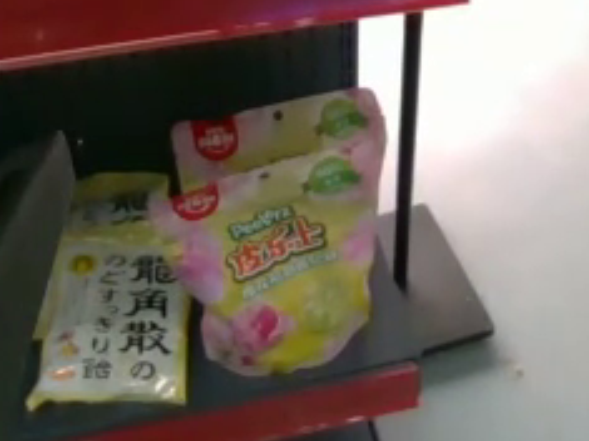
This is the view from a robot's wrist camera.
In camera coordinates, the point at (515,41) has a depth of 1835 mm.
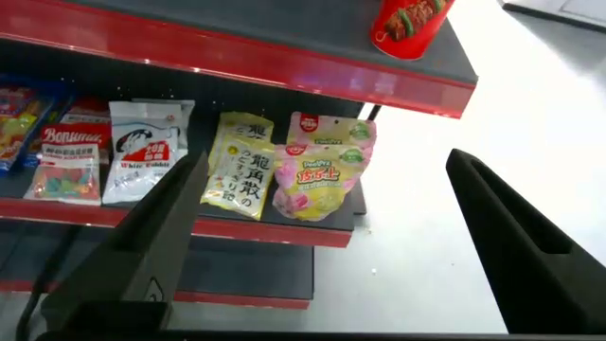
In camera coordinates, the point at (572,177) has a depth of 1837 mm.
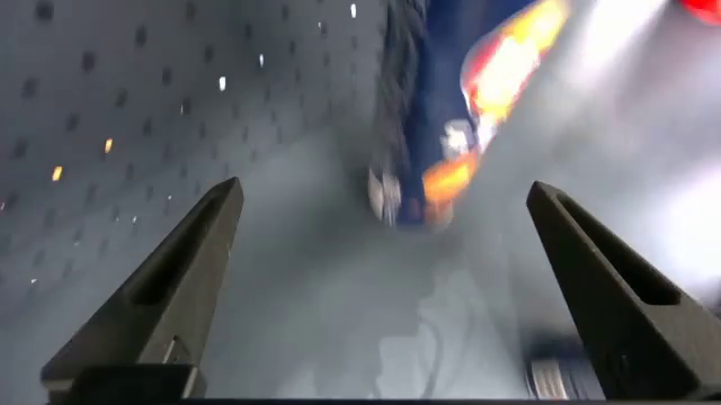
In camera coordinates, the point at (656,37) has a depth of 345 mm.
